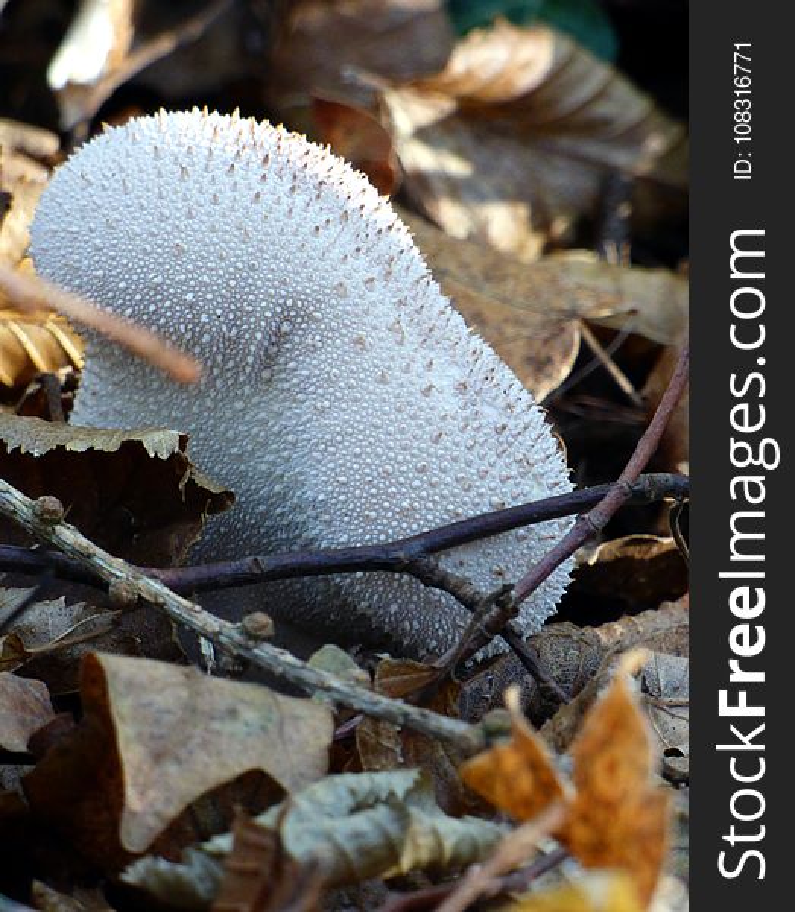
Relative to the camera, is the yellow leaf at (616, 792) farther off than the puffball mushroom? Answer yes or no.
no
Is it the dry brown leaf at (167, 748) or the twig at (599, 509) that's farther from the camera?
the twig
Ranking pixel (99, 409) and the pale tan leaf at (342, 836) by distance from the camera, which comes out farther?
pixel (99, 409)
